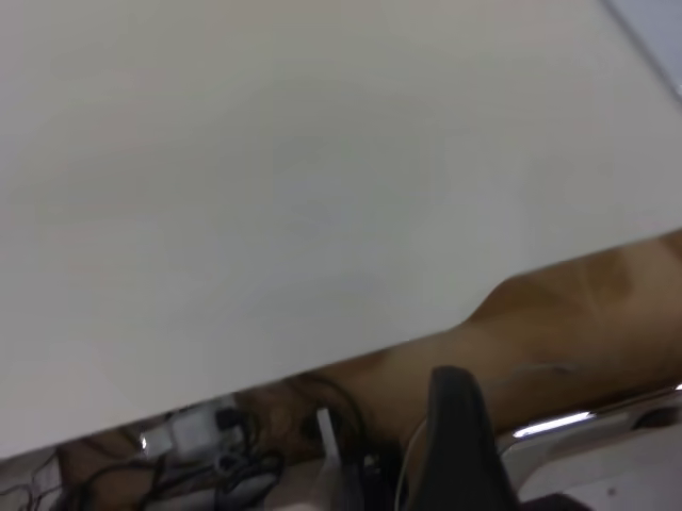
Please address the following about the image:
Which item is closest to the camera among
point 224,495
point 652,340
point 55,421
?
point 55,421

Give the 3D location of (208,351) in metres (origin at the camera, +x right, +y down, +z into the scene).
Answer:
(-0.099, 0.063, 0.462)

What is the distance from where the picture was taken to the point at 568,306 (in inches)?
52.00

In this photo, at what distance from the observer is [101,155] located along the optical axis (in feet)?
1.587

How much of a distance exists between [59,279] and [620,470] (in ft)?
2.509

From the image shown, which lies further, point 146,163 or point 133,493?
point 133,493

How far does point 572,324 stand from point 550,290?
0.263 feet

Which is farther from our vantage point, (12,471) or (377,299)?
(12,471)

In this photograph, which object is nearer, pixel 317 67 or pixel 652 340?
pixel 317 67

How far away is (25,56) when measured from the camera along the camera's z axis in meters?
0.497

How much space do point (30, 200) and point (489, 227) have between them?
334 mm

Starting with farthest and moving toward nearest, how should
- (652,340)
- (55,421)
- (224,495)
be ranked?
(652,340) > (224,495) > (55,421)

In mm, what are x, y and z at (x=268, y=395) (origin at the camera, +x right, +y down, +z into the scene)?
(-135, 223, 1097)

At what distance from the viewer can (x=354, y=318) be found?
46.5 cm

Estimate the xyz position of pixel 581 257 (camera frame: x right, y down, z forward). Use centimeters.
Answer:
(16.7, -0.4, 47.1)

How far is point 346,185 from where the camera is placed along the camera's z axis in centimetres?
47.9

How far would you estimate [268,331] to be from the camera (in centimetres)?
46.3

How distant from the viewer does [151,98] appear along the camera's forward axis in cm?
49.0

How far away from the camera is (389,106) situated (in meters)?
0.487

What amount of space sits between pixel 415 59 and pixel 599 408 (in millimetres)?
986

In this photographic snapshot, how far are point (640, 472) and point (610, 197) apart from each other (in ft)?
1.876

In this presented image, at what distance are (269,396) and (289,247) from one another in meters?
0.674

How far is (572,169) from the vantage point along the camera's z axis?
479mm
